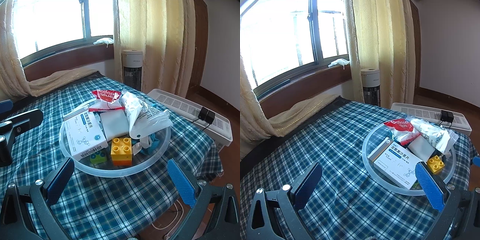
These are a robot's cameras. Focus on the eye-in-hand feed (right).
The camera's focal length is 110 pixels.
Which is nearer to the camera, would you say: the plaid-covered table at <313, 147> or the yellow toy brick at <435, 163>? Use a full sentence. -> Between the plaid-covered table at <313, 147> and the yellow toy brick at <435, 163>, the one more in the foreground is the yellow toy brick.
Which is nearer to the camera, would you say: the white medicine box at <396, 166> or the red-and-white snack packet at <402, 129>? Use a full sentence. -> Between the white medicine box at <396, 166> and the red-and-white snack packet at <402, 129>, the one more in the foreground is the white medicine box.
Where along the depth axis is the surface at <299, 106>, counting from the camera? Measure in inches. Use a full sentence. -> The surface at <299, 106> sits 18.0 in from the camera.
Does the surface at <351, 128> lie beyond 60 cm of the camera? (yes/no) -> No.
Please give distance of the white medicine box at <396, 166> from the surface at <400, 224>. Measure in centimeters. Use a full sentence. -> The actual distance between the white medicine box at <396, 166> and the surface at <400, 224> is close to 11.5 cm.
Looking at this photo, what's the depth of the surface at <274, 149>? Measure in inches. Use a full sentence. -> The range from the camera to the surface at <274, 149> is 13.0 in.
